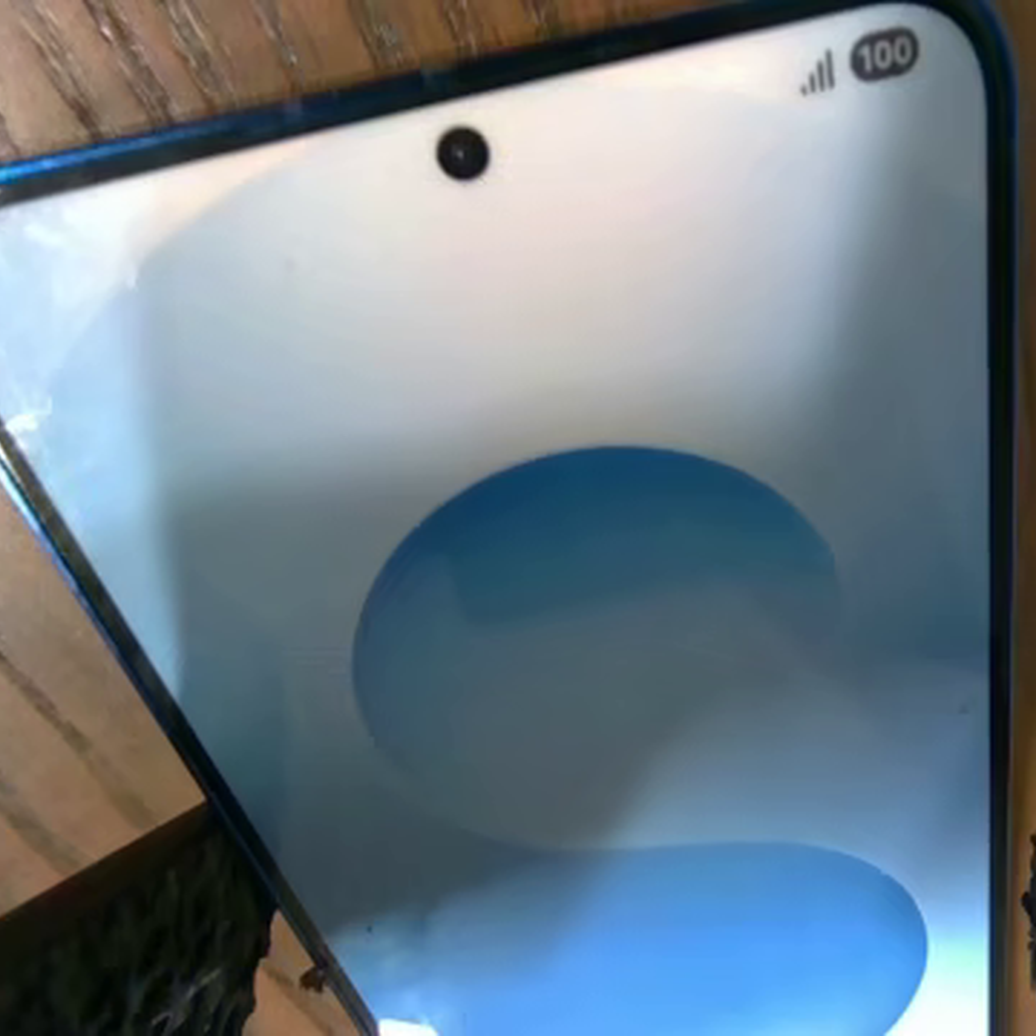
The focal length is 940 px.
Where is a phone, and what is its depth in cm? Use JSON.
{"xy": [473, 372], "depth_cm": 6.7}
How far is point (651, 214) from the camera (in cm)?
6.4
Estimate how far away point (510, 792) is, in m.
0.09
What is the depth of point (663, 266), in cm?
6.5
